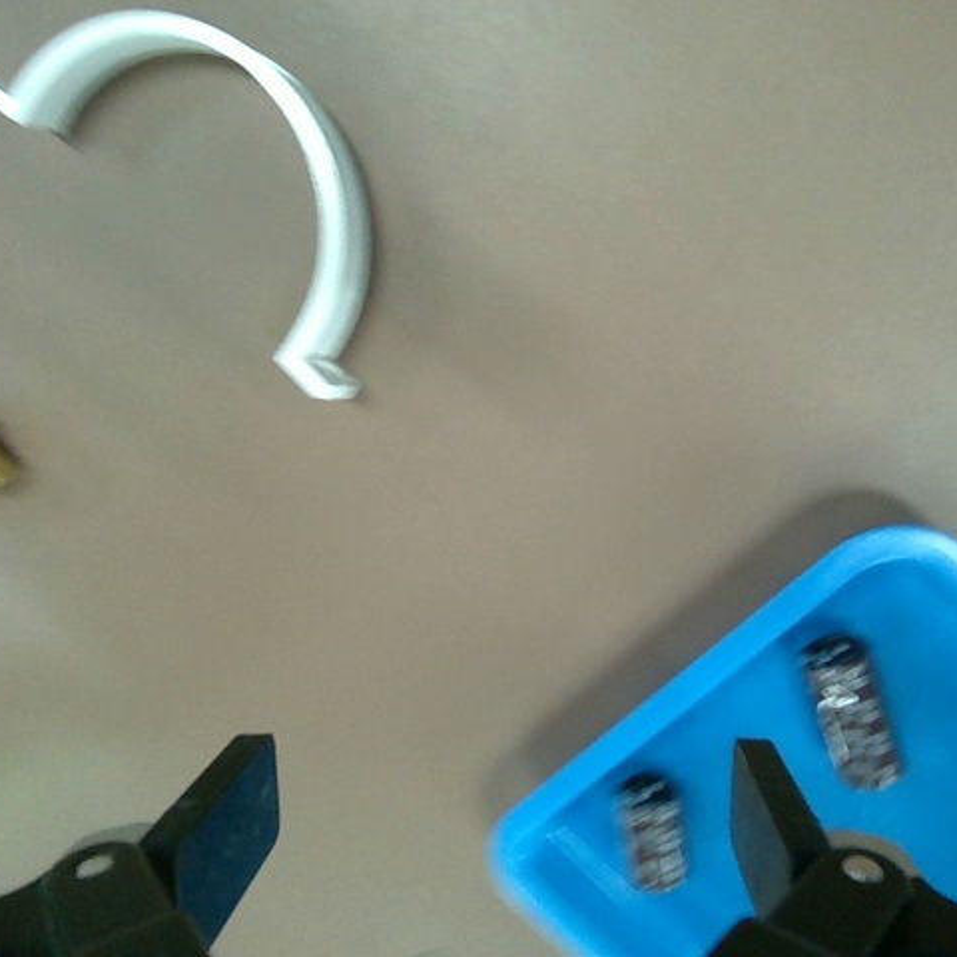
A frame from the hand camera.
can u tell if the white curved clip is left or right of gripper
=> Left
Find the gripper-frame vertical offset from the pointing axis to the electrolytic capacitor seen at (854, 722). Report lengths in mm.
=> 48 mm down
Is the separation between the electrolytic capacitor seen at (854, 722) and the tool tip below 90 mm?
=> Nope
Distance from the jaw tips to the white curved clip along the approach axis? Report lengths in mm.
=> Around 170 mm
